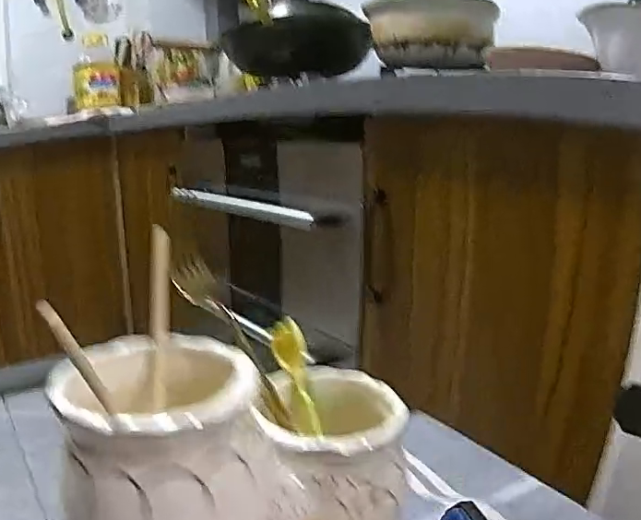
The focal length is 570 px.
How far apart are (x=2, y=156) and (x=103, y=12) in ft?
2.933

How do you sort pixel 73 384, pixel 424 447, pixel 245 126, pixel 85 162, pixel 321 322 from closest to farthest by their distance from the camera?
1. pixel 73 384
2. pixel 424 447
3. pixel 321 322
4. pixel 245 126
5. pixel 85 162

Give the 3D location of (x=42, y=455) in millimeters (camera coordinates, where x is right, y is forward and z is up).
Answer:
(-670, 1204, -467)

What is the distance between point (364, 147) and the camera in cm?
73.2

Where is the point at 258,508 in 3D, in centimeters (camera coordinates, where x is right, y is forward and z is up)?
(-2.3, 21.1, -9.9)

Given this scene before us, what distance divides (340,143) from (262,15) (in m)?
0.455

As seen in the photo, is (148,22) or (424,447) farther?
(148,22)

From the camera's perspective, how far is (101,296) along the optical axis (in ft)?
5.296

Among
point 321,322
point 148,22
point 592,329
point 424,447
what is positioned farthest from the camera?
point 148,22

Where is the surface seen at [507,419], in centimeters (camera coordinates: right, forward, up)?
(21.4, 59.2, -16.6)

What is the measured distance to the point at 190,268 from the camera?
4.088 feet

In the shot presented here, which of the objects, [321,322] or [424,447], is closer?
[424,447]

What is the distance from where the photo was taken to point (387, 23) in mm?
918

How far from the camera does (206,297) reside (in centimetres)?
113.0

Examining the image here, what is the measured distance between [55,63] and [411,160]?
1732 millimetres

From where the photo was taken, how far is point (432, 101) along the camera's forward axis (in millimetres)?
595

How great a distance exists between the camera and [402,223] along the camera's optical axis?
0.700 m

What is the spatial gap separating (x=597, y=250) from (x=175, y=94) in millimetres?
1576

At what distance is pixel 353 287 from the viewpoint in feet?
2.603

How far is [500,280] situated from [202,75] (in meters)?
1.566

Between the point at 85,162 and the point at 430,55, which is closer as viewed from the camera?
the point at 430,55

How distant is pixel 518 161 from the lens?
21.64 inches

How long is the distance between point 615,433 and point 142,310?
1.417m
